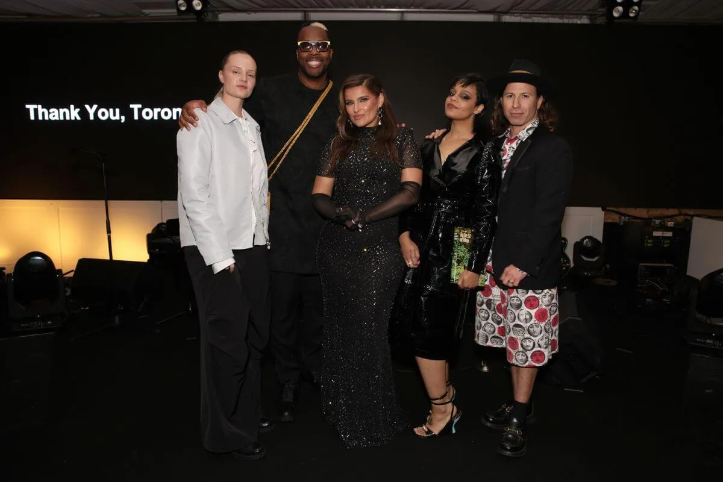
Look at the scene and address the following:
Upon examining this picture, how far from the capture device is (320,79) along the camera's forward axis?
111 inches

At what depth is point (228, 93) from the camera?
2.30 m

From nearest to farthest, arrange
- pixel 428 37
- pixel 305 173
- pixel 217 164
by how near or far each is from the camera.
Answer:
pixel 217 164
pixel 305 173
pixel 428 37

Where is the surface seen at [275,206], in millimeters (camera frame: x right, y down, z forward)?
(-469, -189, 2869)

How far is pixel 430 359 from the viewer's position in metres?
2.52

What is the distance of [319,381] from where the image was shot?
3.17 metres

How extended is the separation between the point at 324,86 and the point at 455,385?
200 cm

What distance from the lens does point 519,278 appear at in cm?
237

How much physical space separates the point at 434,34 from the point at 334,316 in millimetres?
4299

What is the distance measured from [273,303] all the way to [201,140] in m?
1.11

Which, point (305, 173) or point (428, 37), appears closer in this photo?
point (305, 173)

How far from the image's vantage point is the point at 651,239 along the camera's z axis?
564 centimetres

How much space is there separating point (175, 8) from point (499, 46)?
144 inches

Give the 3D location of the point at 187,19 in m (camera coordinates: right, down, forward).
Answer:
(-1.97, -2.51, 5.95)

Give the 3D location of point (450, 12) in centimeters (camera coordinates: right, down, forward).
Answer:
(100, -254, 585)

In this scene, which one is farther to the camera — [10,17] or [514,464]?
[10,17]

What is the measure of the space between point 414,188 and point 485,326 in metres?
0.84

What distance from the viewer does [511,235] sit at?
7.88ft

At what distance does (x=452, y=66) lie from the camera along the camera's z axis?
19.1 feet

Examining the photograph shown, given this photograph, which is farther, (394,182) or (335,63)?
(335,63)

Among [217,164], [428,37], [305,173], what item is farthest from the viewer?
[428,37]

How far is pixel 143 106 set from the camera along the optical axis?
5.99 m

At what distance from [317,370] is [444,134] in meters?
1.60
